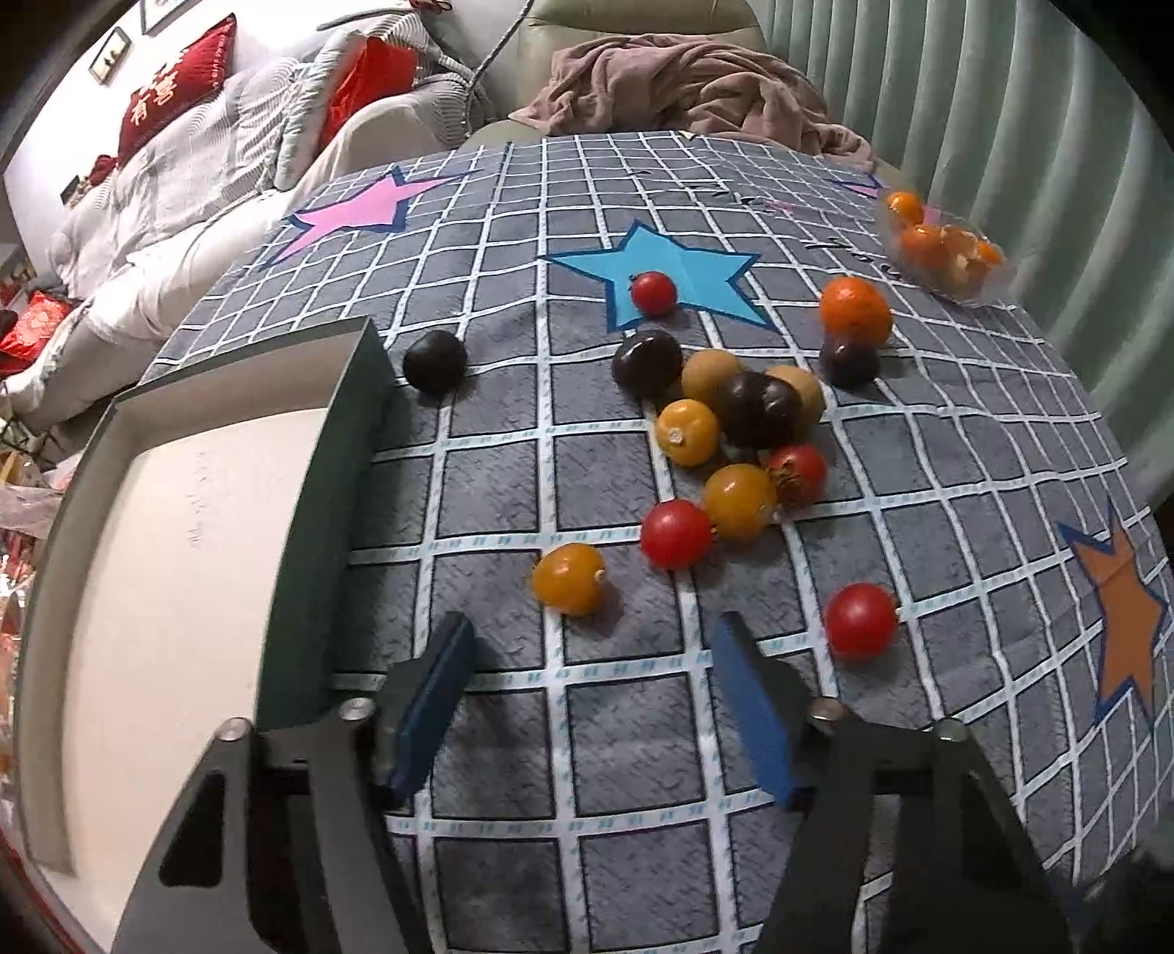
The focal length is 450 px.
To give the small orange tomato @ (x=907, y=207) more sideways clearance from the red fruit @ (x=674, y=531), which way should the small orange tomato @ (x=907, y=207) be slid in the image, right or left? Right.
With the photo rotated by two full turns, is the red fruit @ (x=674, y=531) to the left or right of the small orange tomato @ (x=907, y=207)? Left.
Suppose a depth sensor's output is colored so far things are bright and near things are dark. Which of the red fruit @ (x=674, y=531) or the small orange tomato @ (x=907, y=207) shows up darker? The red fruit.
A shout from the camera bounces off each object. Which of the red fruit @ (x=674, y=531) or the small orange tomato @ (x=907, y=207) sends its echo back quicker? The red fruit.
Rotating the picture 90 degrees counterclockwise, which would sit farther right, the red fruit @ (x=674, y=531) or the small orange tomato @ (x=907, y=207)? The red fruit.
